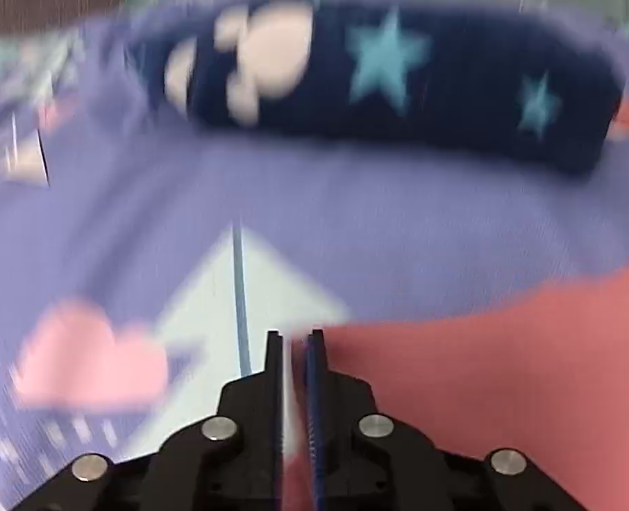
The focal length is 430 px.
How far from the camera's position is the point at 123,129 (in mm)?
314

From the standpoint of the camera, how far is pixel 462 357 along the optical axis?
15.8cm

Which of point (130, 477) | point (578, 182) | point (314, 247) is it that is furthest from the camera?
point (578, 182)

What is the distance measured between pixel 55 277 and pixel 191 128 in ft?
0.568

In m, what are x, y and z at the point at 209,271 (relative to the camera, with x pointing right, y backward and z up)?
(-0.048, -0.193, -0.007)

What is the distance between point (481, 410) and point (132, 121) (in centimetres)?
33.0

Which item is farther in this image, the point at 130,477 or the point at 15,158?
the point at 15,158

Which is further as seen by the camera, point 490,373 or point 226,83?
point 226,83

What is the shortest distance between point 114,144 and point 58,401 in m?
0.212

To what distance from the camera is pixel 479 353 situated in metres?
0.158

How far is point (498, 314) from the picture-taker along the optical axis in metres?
0.170

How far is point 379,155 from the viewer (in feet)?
0.860

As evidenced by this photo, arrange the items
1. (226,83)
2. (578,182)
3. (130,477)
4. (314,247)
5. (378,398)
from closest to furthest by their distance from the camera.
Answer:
(130,477)
(378,398)
(314,247)
(578,182)
(226,83)

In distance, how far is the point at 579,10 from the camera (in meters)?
0.771

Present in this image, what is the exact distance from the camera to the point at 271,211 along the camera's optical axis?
0.729ft

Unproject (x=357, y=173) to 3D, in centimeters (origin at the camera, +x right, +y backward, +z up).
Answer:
(2.6, -24.7, 4.8)

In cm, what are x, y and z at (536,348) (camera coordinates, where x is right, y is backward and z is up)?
(9.2, -15.7, -3.9)

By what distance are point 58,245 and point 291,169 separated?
0.147m

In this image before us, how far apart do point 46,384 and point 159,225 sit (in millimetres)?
103

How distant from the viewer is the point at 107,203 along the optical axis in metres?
0.230

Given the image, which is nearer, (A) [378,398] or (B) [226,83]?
(A) [378,398]

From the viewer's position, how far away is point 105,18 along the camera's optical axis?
48.7 centimetres
